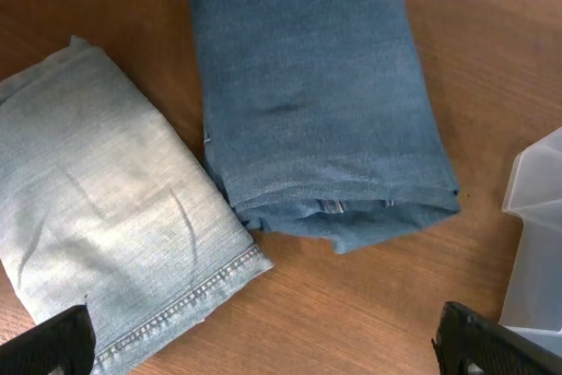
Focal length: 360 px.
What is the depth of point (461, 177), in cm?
32.3
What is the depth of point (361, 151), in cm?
26.5
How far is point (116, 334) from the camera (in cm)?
24.1
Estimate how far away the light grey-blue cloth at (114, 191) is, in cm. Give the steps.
Actual span ≈ 15.8 cm
Endpoints: (6, 270), (181, 143)
Span in the image = √((181 − 6)² + (270 − 143)²) = 216 px
Depth = focal length × actual span ÷ span in the image = 360 × 15.8 ÷ 216 = 26.3 cm
